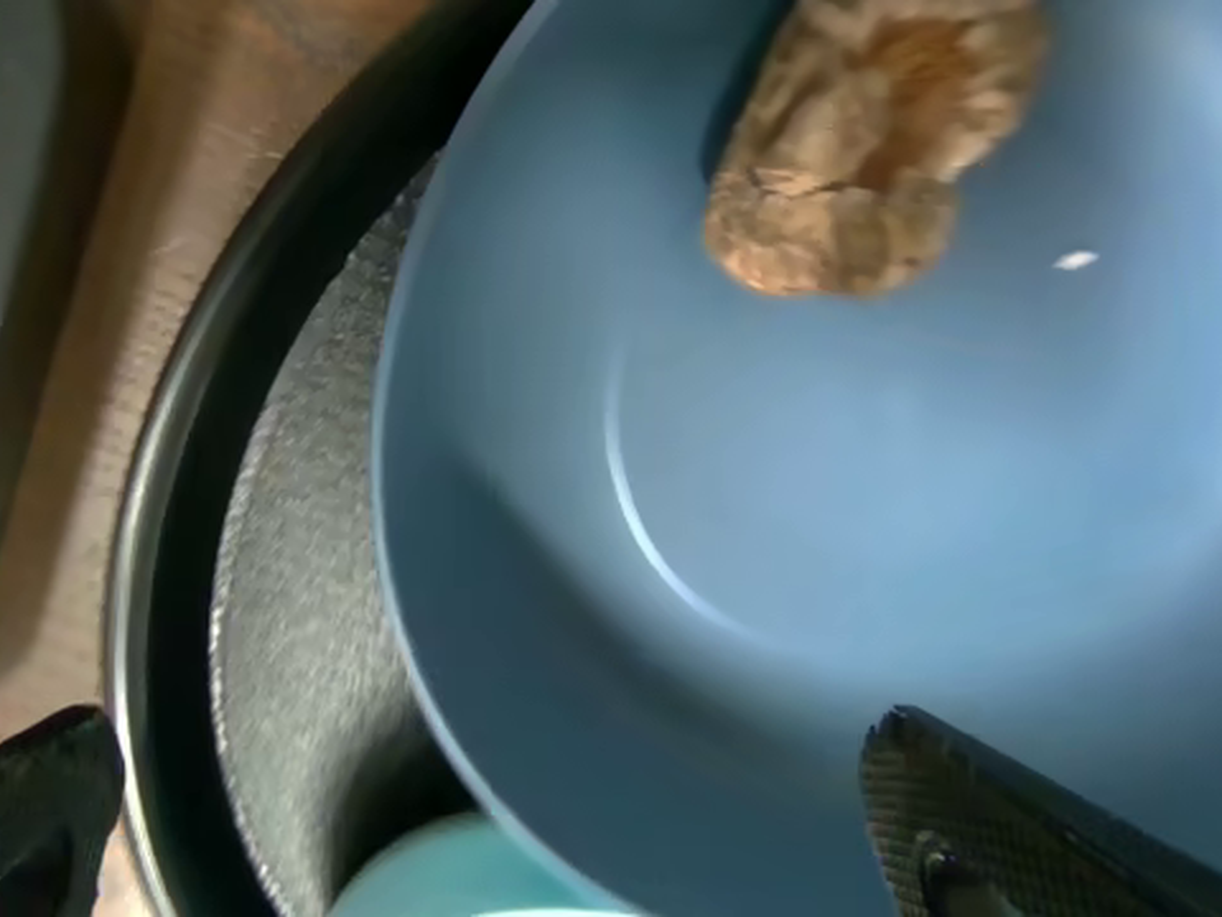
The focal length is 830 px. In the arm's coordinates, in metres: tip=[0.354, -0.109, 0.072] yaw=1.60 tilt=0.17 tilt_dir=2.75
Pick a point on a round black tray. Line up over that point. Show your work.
Round black tray: pixel (174, 587)
Going straight down, the gripper lands at: (472, 564)
Gap right in the picture ≈ -0.058 m
Gap up in the picture ≈ -0.014 m
Picture right, in the arm's axes = (cos(yaw), sin(yaw)) = (cos(1.60), sin(1.60)) = (-0.029, 1.000)
Picture up, in the arm's axes = (-sin(yaw), cos(yaw)) = (-1.000, -0.029)
Move = gap right × picture right + gap up × picture up = -0.058 × (-0.029, 1.000) + (-0.014) × (-1.000, -0.029) = (0.016, -0.058) m
Target = tip + move = (0.354, -0.109) + (0.016, -0.058) = (0.370, -0.167) m
Length of the move = √(0.016² + (-0.058)²) = 0.060 m
Already lined up (within 0.02 m)? 0.060 ≥ 0.02, so no
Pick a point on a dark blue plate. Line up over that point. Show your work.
Dark blue plate: pixel (899, 510)
Going straight down, the gripper lands at: (472, 564)
Gap right in the picture ≈ 0.092 m
Gap up in the picture ≈ 0.000 m
Picture right, in the arm's axes = (cos(yaw), sin(yaw)) = (cos(1.60), sin(1.60)) = (-0.029, 1.000)
Picture up, in the arm's axes = (-sin(yaw), cos(yaw)) = (-1.000, -0.029)
Move = gap right × picture right + gap up × picture up = 0.092 × (-0.029, 1.000) + 0.000 × (-1.000, -0.029) = (-0.003, 0.092) m
Target = tip + move = (0.354, -0.109) + (-0.003, 0.092) = (0.351, -0.017) m
Length of the move = √((-0.003)² + 0.092²) = 0.092 m
Already lined up (within 0.02 m)? 0.092 ≥ 0.02, so no
